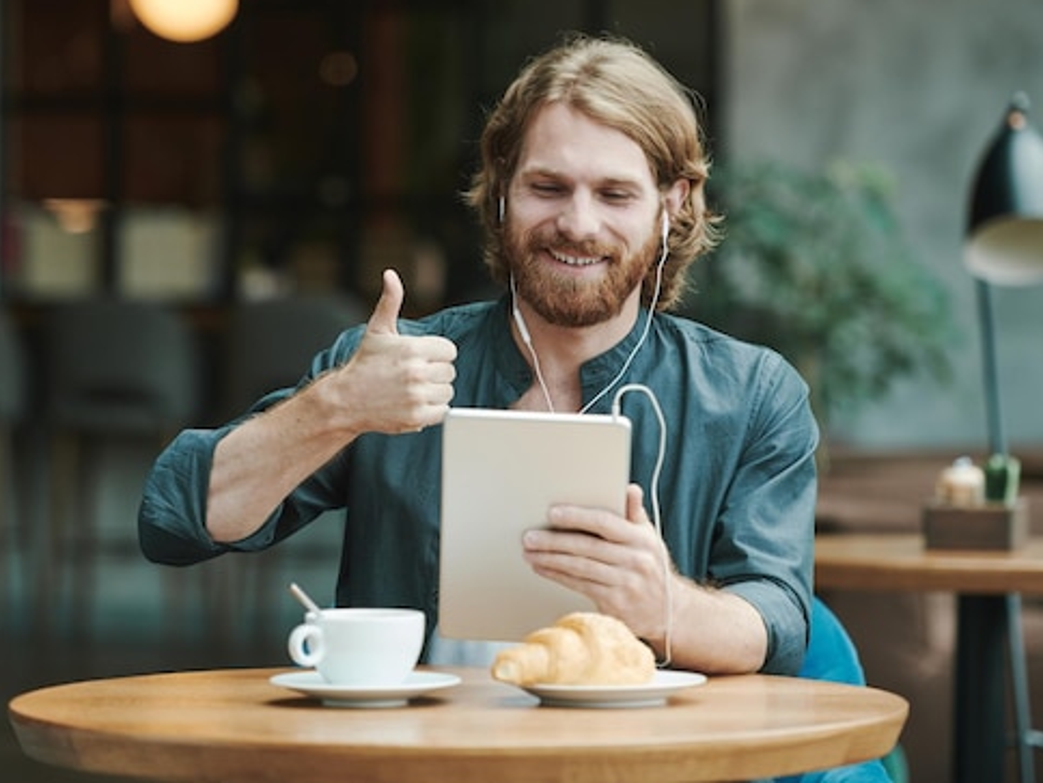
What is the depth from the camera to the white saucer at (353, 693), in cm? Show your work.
Edges: (270, 681), (460, 681)
Real size across the line of sight ≈ 15.2 cm
Size in pixels = 460 − 270 = 190 px
Focal length ≈ 3250 px
Distance = focal length × real size / size in pixels = 3250 × 15.2 / 190 = 260.0 cm
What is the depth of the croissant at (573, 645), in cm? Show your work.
Edges: (491, 665), (655, 663)
Real size across the line of sight ≈ 13.0 cm
Size in pixels = √((655 − 491)² + (665 − 663)²) = 164 px
Distance = focal length × real size / size in pixels = 3250 × 13.0 / 164 = 257.6 cm
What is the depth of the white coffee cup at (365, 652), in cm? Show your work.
Edges: (287, 647), (422, 647)
Real size across the line of sight ≈ 10.8 cm
Size in pixels = 422 − 287 = 135 px
Distance = focal length × real size / size in pixels = 3250 × 10.8 / 135 = 260.0 cm
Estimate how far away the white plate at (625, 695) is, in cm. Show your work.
Edges: (539, 703), (706, 681)
Real size across the line of sight ≈ 13.2 cm
Size in pixels = √((706 − 539)² + (703 − 681)²) = 168 px
Distance = focal length × real size / size in pixels = 3250 × 13.2 / 168 = 255.4 cm
